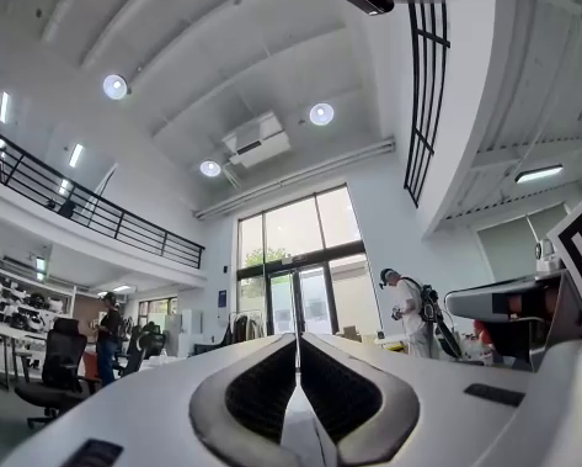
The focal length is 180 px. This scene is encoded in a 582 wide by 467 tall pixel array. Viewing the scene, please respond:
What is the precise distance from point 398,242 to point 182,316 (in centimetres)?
614.7

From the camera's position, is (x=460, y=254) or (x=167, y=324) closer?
(x=460, y=254)

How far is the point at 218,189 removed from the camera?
21.662 feet

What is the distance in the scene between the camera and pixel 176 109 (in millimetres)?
4141

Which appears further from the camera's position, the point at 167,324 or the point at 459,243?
the point at 167,324

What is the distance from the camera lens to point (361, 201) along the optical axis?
4473 millimetres

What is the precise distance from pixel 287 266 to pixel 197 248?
10.326 ft

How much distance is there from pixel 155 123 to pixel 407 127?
651.3cm

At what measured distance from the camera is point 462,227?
10.535ft

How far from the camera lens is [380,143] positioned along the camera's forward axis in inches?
168.07

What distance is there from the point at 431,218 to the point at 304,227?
312.2 cm

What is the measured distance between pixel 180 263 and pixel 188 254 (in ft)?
2.125

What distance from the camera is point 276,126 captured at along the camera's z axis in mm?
4178

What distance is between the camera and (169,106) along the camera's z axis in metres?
4.033

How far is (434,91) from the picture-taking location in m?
1.858

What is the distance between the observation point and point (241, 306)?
492.5 centimetres

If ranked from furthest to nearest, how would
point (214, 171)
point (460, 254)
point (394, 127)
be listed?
point (214, 171), point (394, 127), point (460, 254)

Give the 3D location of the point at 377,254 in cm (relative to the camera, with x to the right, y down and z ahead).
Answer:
(190.0, 45.6, 385.3)

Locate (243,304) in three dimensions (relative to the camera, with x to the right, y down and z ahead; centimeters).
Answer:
(-135.4, 200.1, 492.6)

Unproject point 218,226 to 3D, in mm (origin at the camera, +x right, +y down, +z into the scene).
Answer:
(-2473, -261, 6111)

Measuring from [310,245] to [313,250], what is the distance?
0.530 feet

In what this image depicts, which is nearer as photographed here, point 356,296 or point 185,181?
point 356,296

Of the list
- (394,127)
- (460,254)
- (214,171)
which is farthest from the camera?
(214,171)
